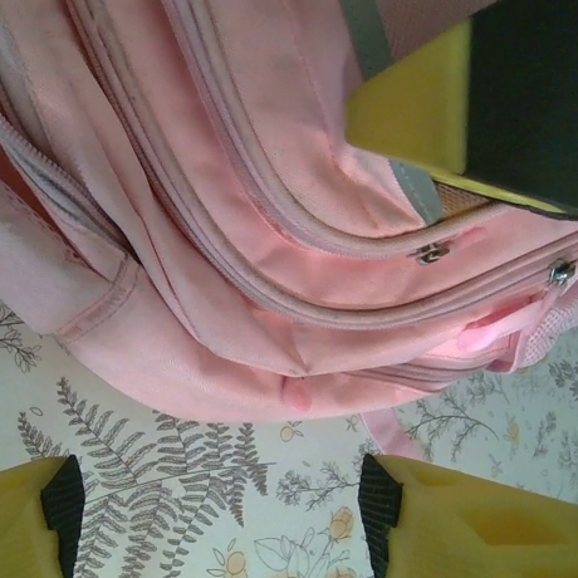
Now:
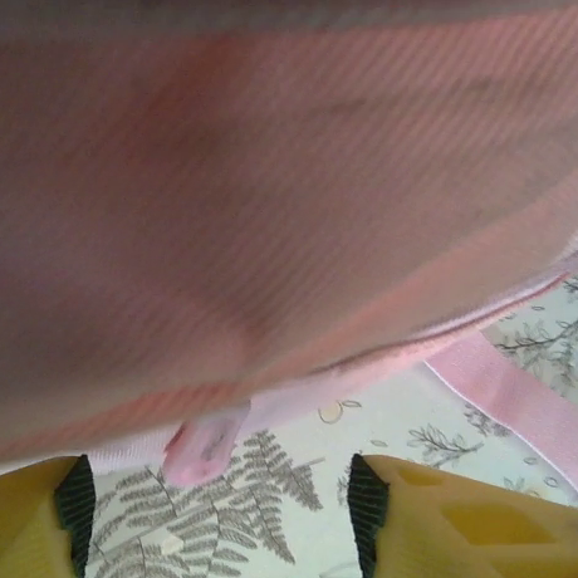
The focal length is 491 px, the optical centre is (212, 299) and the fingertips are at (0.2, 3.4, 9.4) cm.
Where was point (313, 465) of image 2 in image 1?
[269, 465]
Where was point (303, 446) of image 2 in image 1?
[267, 451]
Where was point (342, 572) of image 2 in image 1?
[267, 542]
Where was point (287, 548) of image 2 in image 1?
[241, 515]
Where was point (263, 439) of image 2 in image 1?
[247, 438]
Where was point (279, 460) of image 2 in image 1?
[252, 455]
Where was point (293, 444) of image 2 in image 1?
[263, 446]
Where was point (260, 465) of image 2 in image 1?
[241, 455]
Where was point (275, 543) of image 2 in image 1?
[236, 510]
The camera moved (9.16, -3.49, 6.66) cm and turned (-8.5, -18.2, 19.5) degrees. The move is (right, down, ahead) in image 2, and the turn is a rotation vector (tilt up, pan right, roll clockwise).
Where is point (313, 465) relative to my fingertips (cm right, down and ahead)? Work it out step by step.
Same point in image 1: (269, 465)
Lens distortion: small
Without the rotation = (269, 465) rotated by (8.5, 18.2, -19.5) degrees = (477, 344)
Parallax in x = 477 - 313 = 164 px
Pixels from centre = 477 - 212 = 265 px
Depth = (focal length × move right - pixels from centre × move ahead) / parallax = (491 × 9.16 - 265 × 6.66) / 164 = (4497.56 - 1764.9) / 164 = 2732.66 / 164 = 16.7 cm
Right of the camera = (x - centre x) × depth / focal length = (313 - 212) × 16.7 / 491 = 3.4 cm
Down from the camera = (y - centre y) × depth / focal length = (465 - 299) × 16.7 / 491 = 5.6 cm
Offset = (right, down, depth) - fingertips = (3.4, 5.6, 16.7) - (0.2, 3.4, 9.4) = (3.2, 2.2, 7.3) cm
Would closing now pinch that exact spot? no
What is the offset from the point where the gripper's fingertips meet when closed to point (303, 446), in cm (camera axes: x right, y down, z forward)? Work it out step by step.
Same point in image 1: (267, 451)
Lens distortion: small
Without the rotation = (267, 451) rotated by (8.5, 18.2, -19.5) degrees = (470, 330)
Parallax in x = 470 - 303 = 167 px
Pixels from centre = 470 - 212 = 258 px
Depth = (focal length × move right - pixels from centre × move ahead) / parallax = (491 × 9.16 - 258 × 6.66) / 167 = (4497.56 - 1718.28) / 167 = 2779.28 / 167 = 16.6 cm
Right of the camera = (x - centre x) × depth / focal length = (303 - 212) × 16.6 / 491 = 3.1 cm
Down from the camera = (y - centre y) × depth / focal length = (446 - 299) × 16.6 / 491 = 5.0 cm
Offset = (right, down, depth) - fingertips = (3.1, 5.0, 16.6) - (0.2, 3.4, 9.4) = (2.9, 1.6, 7.2) cm
Would closing now pinch that exact spot? no
